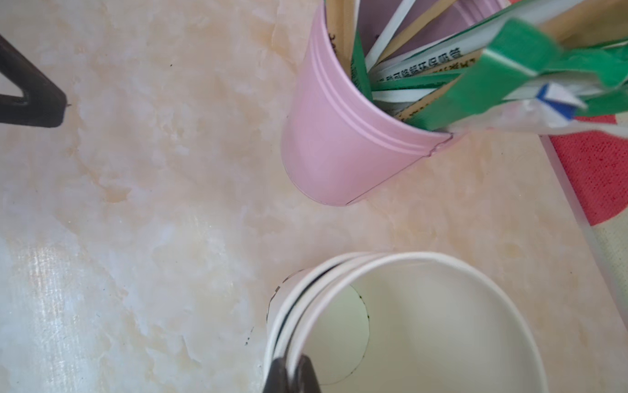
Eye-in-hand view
Q: From where the camera stands, is the spot at pixel (168,130) or the spot at pixel (483,80) closer? Use a full sentence.
A: Between the spot at pixel (168,130) and the spot at pixel (483,80), the one closer to the camera is the spot at pixel (483,80).
Q: What is the direct line distance between the spot at pixel (237,257) and the spot at pixel (483,80)? Use a full sentence.
A: The spot at pixel (237,257) and the spot at pixel (483,80) sit about 22.3 centimeters from each other.
Q: How far from the camera would you say the spot at pixel (467,99) is? Use a full sentence.
A: The estimated depth of the spot at pixel (467,99) from the camera is 9.7 centimeters.
Q: How far away from the viewer does the spot at pixel (198,125) sit? Use a full sentence.
A: From where the picture was taken, the spot at pixel (198,125) is about 27.9 centimeters away.
Q: What depth would a depth sensor at the camera report for the spot at pixel (113,53)? Use a full sentence.
A: The distance from the camera to the spot at pixel (113,53) is 27.5 centimeters.
Q: depth from camera for the spot at pixel (99,71)
Use a full sentence.
A: The estimated depth of the spot at pixel (99,71) from the camera is 26.8 centimeters.
Q: In this picture, how far from the camera is the spot at pixel (237,257)? Use a full sentence.
A: The camera sees the spot at pixel (237,257) at a depth of 26.3 centimeters.
